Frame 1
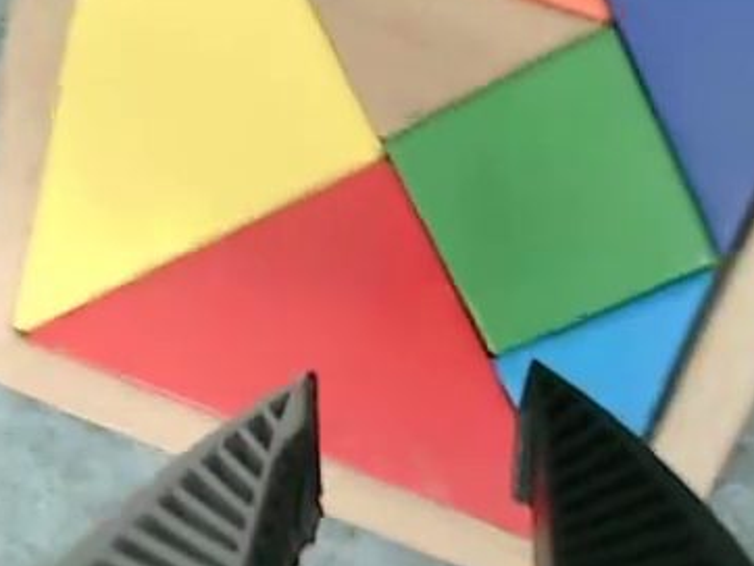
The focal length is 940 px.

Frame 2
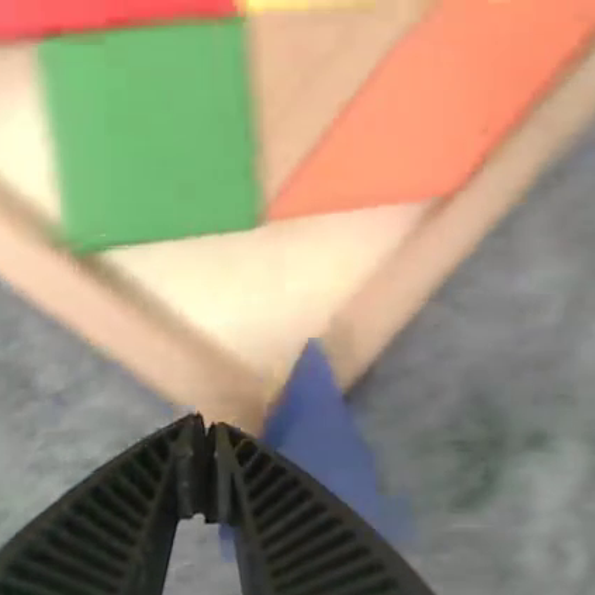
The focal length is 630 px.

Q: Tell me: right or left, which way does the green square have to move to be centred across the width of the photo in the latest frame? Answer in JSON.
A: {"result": "right"}
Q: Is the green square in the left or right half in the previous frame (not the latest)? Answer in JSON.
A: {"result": "right"}
